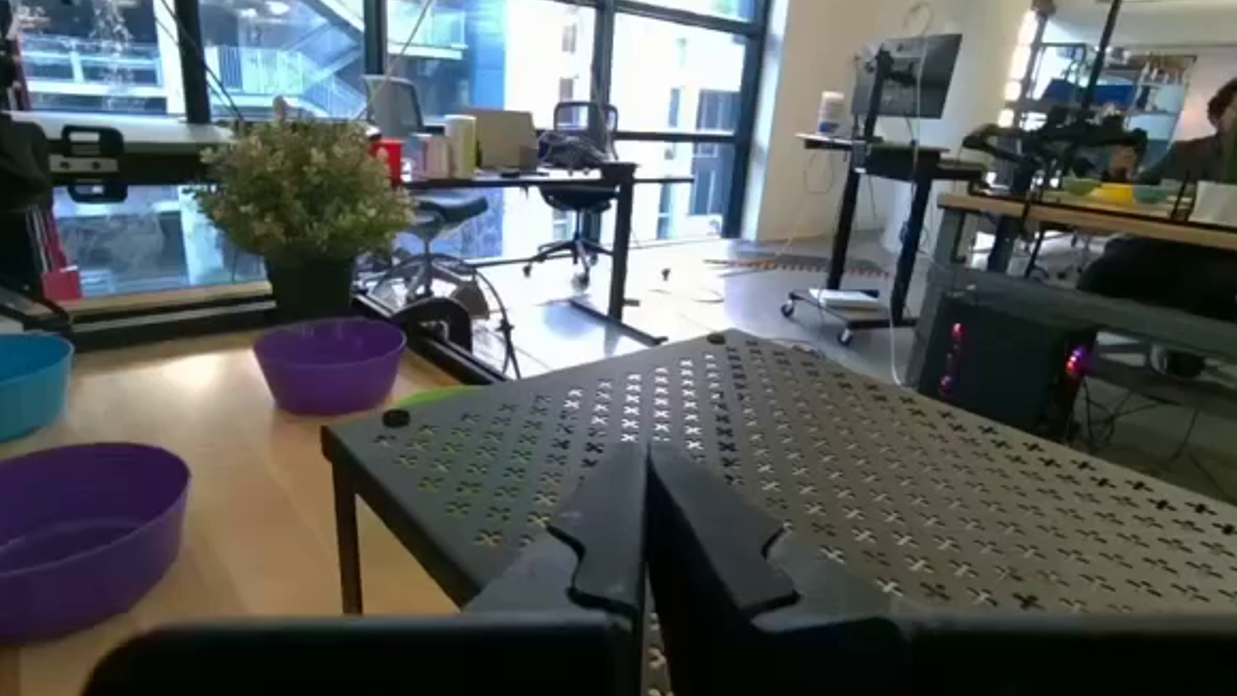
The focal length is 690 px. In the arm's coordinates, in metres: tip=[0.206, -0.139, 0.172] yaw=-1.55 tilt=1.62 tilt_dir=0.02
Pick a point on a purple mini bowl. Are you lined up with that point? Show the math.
Purple mini bowl: at (33, 548)
Going straight down, the gripper lands: below the image
Gap right in the image ≈ -0.298 m
Gap up in the image ≈ 0.215 m
Image right, in the arm's axes = (cos(yaw), sin(yaw)) = (cos(-1.55), sin(-1.55)) = (0.021, -1.000)
Image up, in the arm's axes = (-sin(yaw), cos(yaw)) = (1.000, 0.021)
Move = gap right × image right + gap up × image up = -0.298 × (0.021, -1.000) + 0.215 × (1.000, 0.021) = (0.209, 0.303) m
Target = tip + move = (0.206, -0.139) + (0.209, 0.303) = (0.415, 0.164) m
Distance to move = √(0.209² + 0.303²) = 0.368 m
Lined up (within 0.02 m)? 0.368 ≥ 0.02, so no
